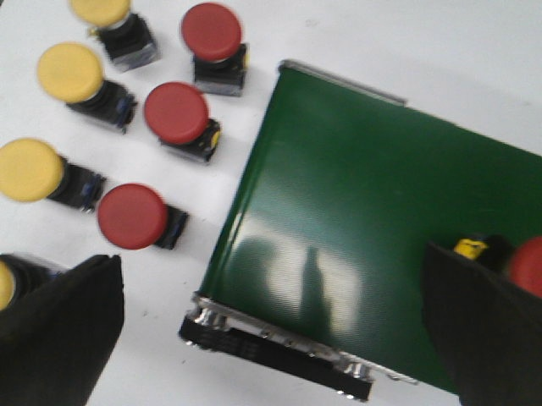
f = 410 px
Operator: Where along the depth axis is the green belt at (355,220), counting from the camera in inches? Round it.
Robot: The green belt at (355,220) has a depth from the camera of 9 inches.
Operator: Where along the depth axis is the red button at (529,264), counting from the camera in inches? Round it.
Robot: The red button at (529,264) has a depth from the camera of 7 inches.
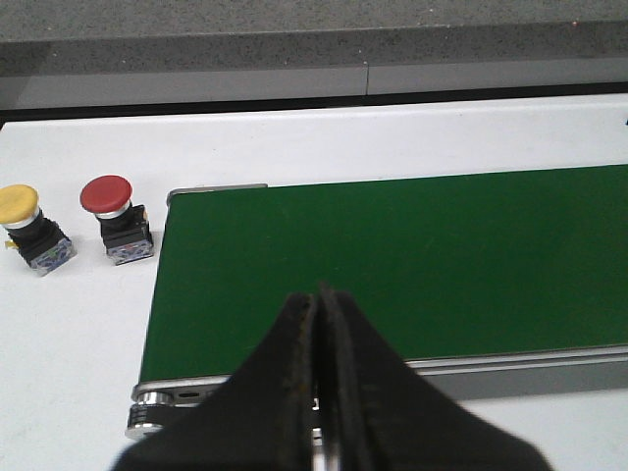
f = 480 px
Operator: Where along the depth axis is the green belt at (392,265), counting from the camera in inches? Round it.
Robot: The green belt at (392,265) has a depth from the camera of 13 inches.
Operator: Where along the depth axis is the red button at (106,195), counting from the camera in inches? Round it.
Robot: The red button at (106,195) has a depth from the camera of 15 inches.
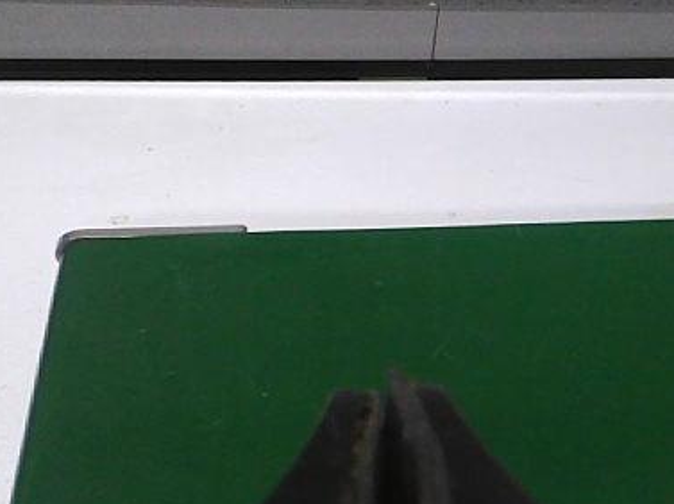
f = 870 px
Operator: Where along the depth axis is the green belt at (522,374), counting from the camera in inches? Round it.
Robot: The green belt at (522,374) has a depth from the camera of 13 inches.
Operator: Where along the depth axis is point (102,436), counting from the camera in inches? Round it.
Robot: Point (102,436) has a depth from the camera of 13 inches.
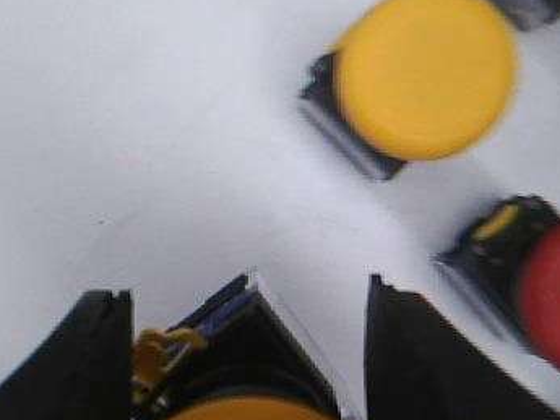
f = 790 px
Operator: Where along the depth axis is point (353,270), counting from the camera in inches? Round it.
Robot: Point (353,270) has a depth from the camera of 10 inches.
Operator: Where along the depth axis is point (382,208), counting from the camera in inches? Round it.
Robot: Point (382,208) has a depth from the camera of 10 inches.
